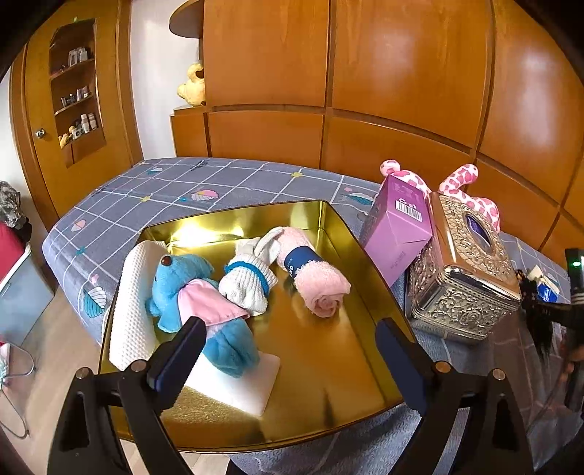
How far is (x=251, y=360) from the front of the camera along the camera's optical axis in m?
0.162

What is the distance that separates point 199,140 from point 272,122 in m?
0.291

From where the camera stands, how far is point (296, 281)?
0.781ft

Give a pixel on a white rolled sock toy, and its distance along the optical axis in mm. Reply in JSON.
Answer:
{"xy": [248, 285], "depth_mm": 209}

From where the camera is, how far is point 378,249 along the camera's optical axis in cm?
23.7

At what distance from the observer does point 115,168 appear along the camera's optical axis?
1.298 metres

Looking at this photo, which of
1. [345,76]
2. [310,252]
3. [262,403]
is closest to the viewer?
[262,403]

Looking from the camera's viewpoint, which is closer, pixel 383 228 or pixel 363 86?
pixel 383 228

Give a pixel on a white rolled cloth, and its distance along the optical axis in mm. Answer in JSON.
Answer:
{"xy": [133, 311], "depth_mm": 177}

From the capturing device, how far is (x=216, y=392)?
0.156 metres

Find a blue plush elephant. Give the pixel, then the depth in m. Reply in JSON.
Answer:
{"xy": [197, 292], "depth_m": 0.194}

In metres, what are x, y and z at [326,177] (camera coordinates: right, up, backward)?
(0.087, 0.183, -0.503)

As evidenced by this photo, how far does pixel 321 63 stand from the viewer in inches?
14.96

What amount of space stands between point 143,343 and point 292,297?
0.553ft

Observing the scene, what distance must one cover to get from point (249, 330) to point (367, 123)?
0.507 meters

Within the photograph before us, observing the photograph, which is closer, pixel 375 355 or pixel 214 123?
pixel 375 355

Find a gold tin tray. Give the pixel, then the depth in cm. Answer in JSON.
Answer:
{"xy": [369, 263], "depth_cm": 22.5}

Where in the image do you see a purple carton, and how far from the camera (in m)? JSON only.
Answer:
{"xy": [397, 227], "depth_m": 0.211}

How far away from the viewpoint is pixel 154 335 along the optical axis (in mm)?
190

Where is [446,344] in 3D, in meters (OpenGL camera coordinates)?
(0.181, -0.104, -0.197)

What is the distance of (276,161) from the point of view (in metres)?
0.606

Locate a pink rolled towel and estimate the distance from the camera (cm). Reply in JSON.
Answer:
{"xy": [313, 281], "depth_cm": 22.6}

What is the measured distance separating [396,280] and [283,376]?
0.185 metres
